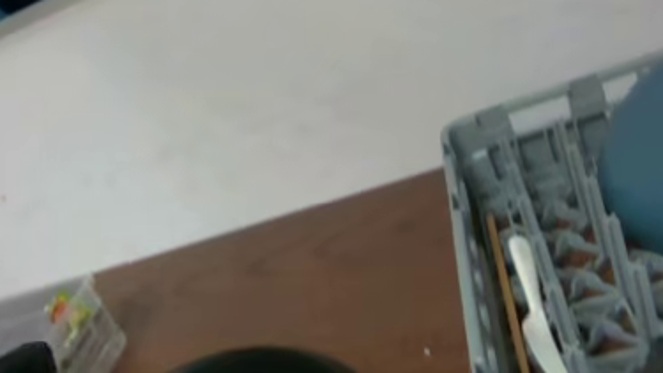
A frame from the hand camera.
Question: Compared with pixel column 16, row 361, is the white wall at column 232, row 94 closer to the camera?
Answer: No

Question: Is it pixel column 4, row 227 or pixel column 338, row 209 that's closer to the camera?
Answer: Pixel column 338, row 209

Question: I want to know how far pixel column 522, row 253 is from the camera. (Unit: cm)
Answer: 49.9 centimeters

